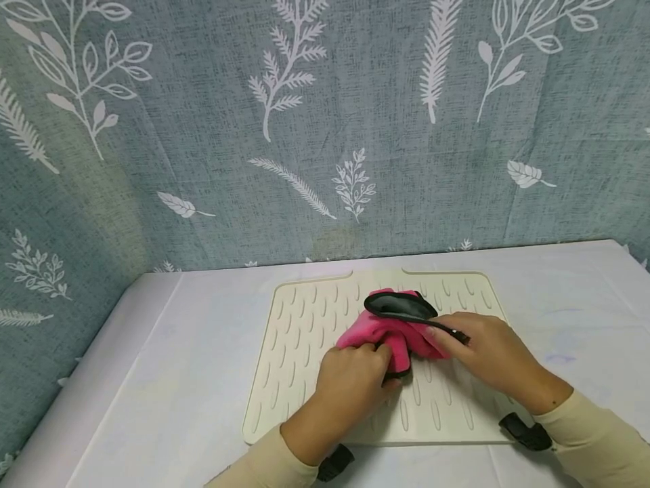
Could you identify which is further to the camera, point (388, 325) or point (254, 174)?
point (254, 174)

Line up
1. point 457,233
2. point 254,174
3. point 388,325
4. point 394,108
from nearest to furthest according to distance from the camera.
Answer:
point 388,325, point 394,108, point 254,174, point 457,233

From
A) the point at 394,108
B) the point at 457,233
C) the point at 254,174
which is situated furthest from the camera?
the point at 457,233

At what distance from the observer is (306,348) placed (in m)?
0.531

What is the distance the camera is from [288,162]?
1.834 feet

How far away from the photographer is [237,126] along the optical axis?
518 mm

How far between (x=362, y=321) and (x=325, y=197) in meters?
0.258

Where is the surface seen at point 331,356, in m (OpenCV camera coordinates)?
(0.008, 0.155, 0.406)

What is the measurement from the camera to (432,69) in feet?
1.523

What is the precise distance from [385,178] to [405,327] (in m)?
0.286

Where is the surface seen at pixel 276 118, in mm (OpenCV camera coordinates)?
(-75, -216, 513)

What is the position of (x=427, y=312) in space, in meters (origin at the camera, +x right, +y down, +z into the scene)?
(0.159, 0.118, 0.502)

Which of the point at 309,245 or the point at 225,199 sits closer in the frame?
the point at 225,199

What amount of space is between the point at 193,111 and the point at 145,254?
14.41 inches

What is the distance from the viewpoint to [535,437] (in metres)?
0.348

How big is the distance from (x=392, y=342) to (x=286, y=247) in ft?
1.046

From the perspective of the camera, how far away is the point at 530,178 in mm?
563

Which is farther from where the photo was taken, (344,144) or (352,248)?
(352,248)

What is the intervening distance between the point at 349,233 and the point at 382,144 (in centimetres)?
19.9

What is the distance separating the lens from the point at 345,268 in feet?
2.146

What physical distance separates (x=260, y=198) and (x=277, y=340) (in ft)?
0.913

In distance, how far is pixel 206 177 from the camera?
578 millimetres

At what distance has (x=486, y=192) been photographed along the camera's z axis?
22.89 inches
